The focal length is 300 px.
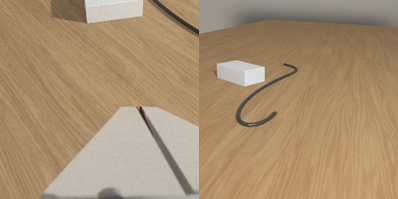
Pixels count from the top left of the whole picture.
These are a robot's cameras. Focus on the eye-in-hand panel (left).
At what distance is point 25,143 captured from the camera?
26.5 cm

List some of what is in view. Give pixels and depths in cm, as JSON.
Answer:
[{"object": "block", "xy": [113, 2], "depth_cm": 34.8}]

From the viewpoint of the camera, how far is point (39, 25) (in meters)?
0.368

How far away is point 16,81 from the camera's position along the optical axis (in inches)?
12.25

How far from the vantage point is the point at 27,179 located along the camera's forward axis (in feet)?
0.801

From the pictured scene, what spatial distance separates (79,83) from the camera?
30.5cm

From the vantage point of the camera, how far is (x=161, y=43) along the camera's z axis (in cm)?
33.5
